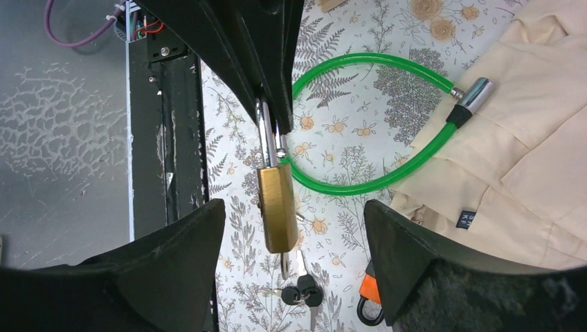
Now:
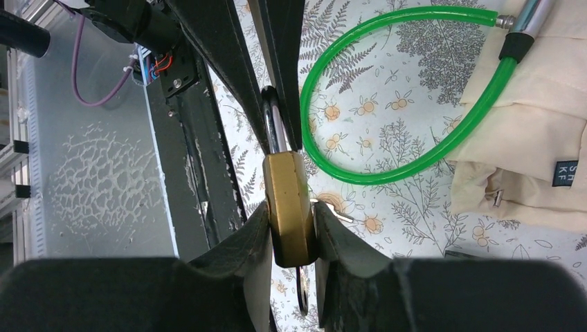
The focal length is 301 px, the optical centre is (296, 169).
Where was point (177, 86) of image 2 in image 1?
[164, 54]
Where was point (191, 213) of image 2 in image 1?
[154, 180]
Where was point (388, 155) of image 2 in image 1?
[345, 172]
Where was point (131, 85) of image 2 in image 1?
[111, 36]
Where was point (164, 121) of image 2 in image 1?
[142, 84]
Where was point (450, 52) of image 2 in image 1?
[413, 101]
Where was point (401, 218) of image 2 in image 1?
[342, 225]
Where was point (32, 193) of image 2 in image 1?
out of view
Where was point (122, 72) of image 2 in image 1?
[104, 19]
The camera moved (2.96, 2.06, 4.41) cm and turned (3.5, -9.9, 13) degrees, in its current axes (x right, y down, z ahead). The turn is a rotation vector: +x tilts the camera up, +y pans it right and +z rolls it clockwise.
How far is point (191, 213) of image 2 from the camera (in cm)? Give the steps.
Same point in image 1: (154, 180)
Lens distortion: small
With the camera's turn undone = (154, 180) rotated by (-3.5, 9.9, -13) degrees = (220, 221)
Shift in x = 220 − 191 = 29 px
Pixels from centre = 220 − 296 = -76 px
Depth = (focal length × move right − pixels from centre × move ahead) / shift = (301 × 2.96 − (-76) × 4.41) / 29 = (890.96 − (-335.16)) / 29 = 1226.12 / 29 = 42.3 cm
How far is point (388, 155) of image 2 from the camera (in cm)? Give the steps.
Same point in image 1: (345, 172)
Lens distortion: small
With the camera's turn undone = (345, 172) rotated by (-3.5, 9.9, -13) degrees = (402, 173)
Shift in y = 173 − 155 = 18 px
Pixels from centre = 173 − 169 = 4 px
Depth = (focal length × move down − pixels from centre × move ahead) / shift = (301 × 2.06 − 4 × 4.41) / 18 = (620.06 − 17.64) / 18 = 602.42 / 18 = 33.5 cm
